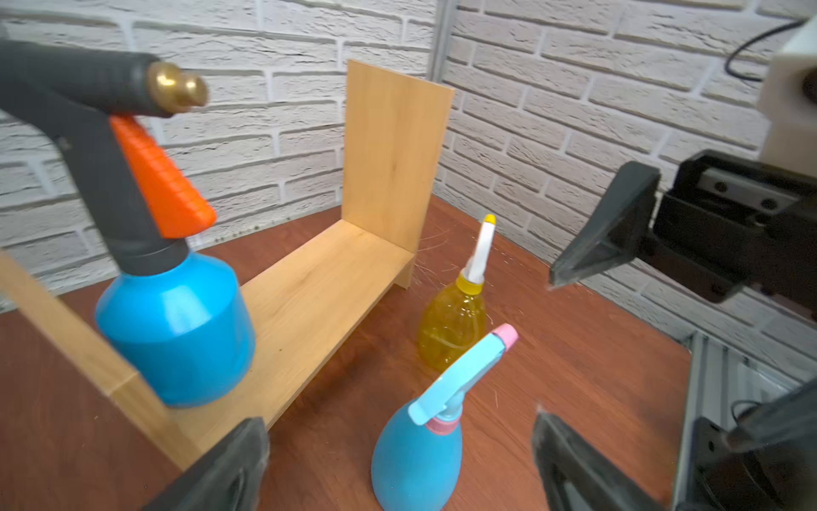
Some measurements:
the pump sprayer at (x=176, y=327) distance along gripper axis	9.6 centimeters
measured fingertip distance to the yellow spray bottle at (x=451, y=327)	28.7 centimeters
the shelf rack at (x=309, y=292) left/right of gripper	left
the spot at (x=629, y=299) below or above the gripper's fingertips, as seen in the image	above
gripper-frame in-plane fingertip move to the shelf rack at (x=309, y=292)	11.9 centimeters left, then 11.0 centimeters down
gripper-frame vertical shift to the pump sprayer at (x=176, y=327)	3.8 centimeters down
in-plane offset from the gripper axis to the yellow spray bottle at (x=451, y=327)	6.4 centimeters right, then 15.0 centimeters down
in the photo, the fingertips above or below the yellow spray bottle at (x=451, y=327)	below
